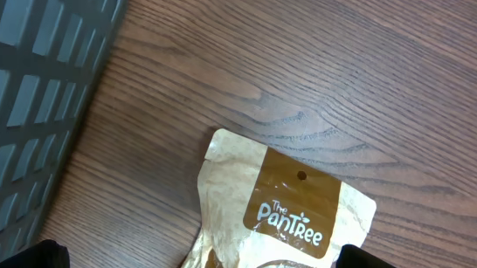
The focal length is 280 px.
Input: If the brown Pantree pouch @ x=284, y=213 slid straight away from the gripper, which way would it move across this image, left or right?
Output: right
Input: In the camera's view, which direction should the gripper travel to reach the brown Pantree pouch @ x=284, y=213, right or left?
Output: right
